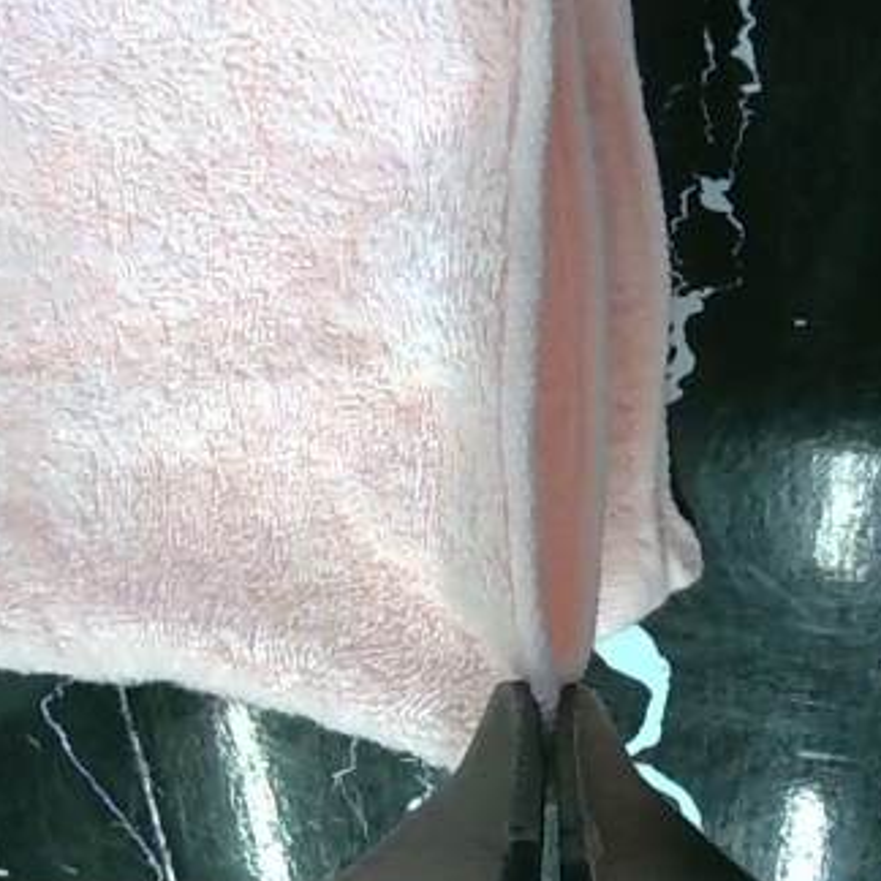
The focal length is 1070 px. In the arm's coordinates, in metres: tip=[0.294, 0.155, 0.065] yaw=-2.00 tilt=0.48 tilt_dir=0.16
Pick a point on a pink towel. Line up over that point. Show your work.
Pink towel: at (175, 275)
Where the gripper would land: (613, 587)
Offset right in the picture ≈ -0.078 m
Offset up in the picture ≈ 0.048 m
Picture right, in the arm's axes = (cos(yaw), sin(yaw)) = (cos(-2.00), sin(-2.00)) = (-0.416, -0.909)
Picture up, in the arm's axes = (-sin(yaw), cos(yaw)) = (0.909, -0.416)
Move = offset right × picture right + offset up × picture up = -0.078 × (-0.416, -0.909) + 0.048 × (0.909, -0.416) = (0.076, 0.051) m
New position = tip + move = (0.294, 0.155) + (0.076, 0.051) = (0.370, 0.206) m
Length of the move = √(0.076² + 0.051²) = 0.092 m
Lined up to begin with (within 0.02 m)? 0.092 ≥ 0.02, so no
